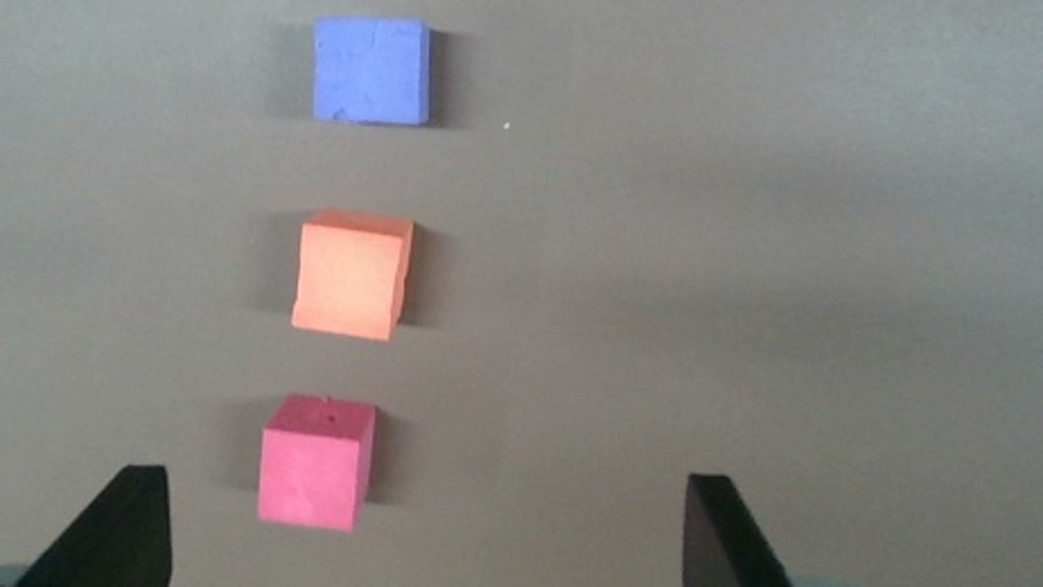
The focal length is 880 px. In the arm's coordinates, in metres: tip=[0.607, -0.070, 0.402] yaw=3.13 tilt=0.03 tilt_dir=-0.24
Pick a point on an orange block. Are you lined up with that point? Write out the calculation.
Orange block: at (353, 251)
Going straight down, the gripper lands at: (488, 237)
Offset right in the picture ≈ -0.077 m
Offset up in the picture ≈ 0.000 m
Picture right, in the arm's axes = (cos(yaw), sin(yaw)) = (cos(3.13), sin(3.13)) = (-1.000, 0.012)
Picture up, in the arm's axes = (-sin(yaw), cos(yaw)) = (-0.012, -1.000)
Move = offset right × picture right + offset up × picture up = -0.077 × (-1.000, 0.012) + 0.000 × (-0.012, -1.000) = (0.077, -0.001) m
Goal = tip + move = (0.607, -0.070) + (0.077, -0.001) = (0.684, -0.071) m
Length of the move = √(0.077² + (-0.001)²) = 0.077 m
Lined up (within 0.02 m)? 0.077 ≥ 0.02, so no
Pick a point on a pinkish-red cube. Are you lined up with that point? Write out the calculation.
Pinkish-red cube: at (319, 436)
Going straight down, the gripper lands at: (488, 237)
Offset right in the picture ≈ -0.103 m
Offset up in the picture ≈ -0.113 m
Picture right, in the arm's axes = (cos(yaw), sin(yaw)) = (cos(3.13), sin(3.13)) = (-1.000, 0.012)
Picture up, in the arm's axes = (-sin(yaw), cos(yaw)) = (-0.012, -1.000)
Move = offset right × picture right + offset up × picture up = -0.103 × (-1.000, 0.012) + (-0.113) × (-0.012, -1.000) = (0.104, 0.112) m
Goal = tip + move = (0.607, -0.070) + (0.104, 0.112) = (0.711, 0.042) m
Length of the move = √(0.104² + 0.112²) = 0.153 m
Lined up (within 0.02 m)? 0.153 ≥ 0.02, so no
